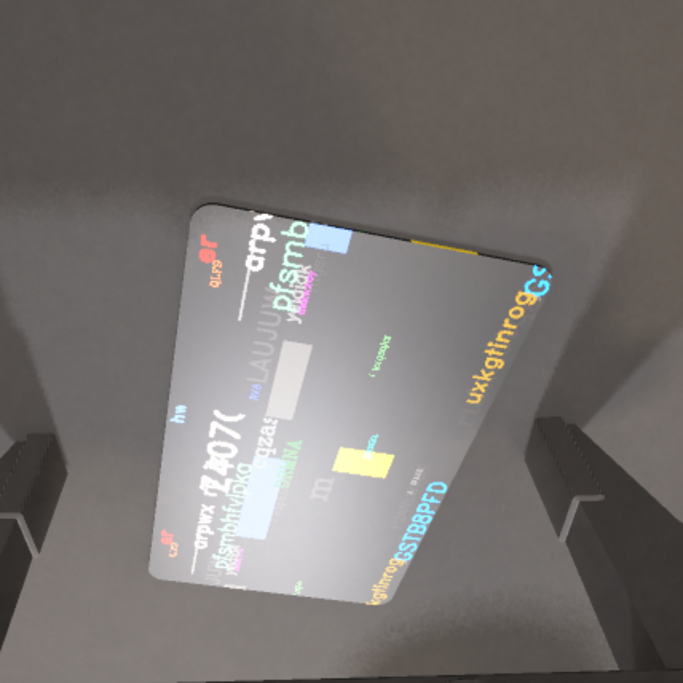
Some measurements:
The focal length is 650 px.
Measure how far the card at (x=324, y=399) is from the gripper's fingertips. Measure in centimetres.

1.2 cm

